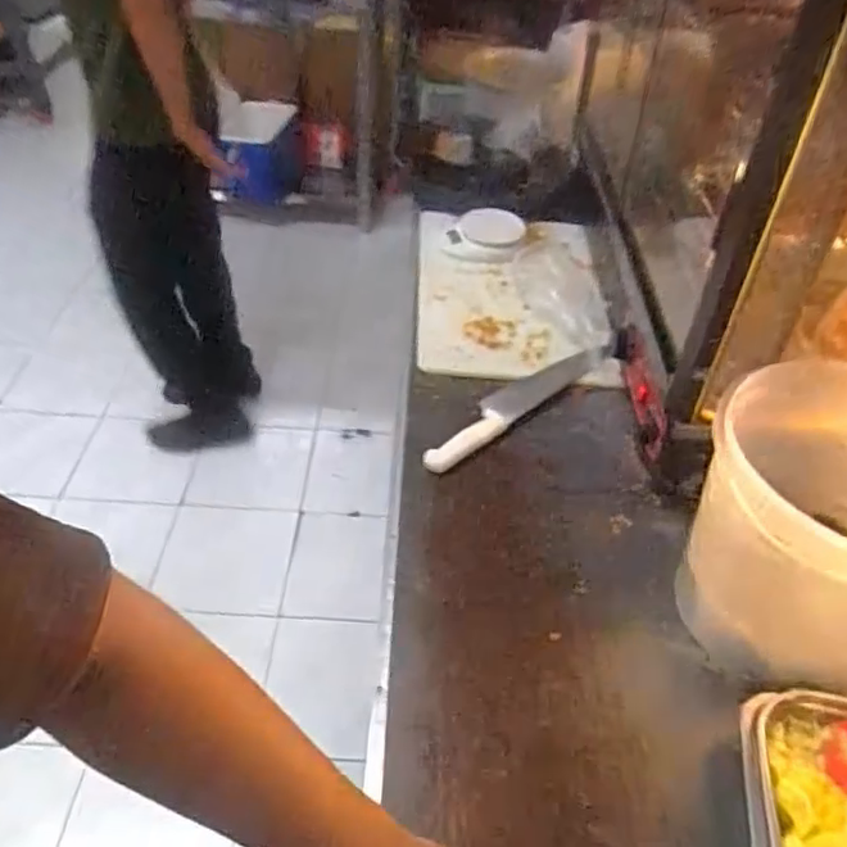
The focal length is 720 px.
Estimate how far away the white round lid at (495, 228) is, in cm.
116.2
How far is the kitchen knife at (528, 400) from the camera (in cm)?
92.1
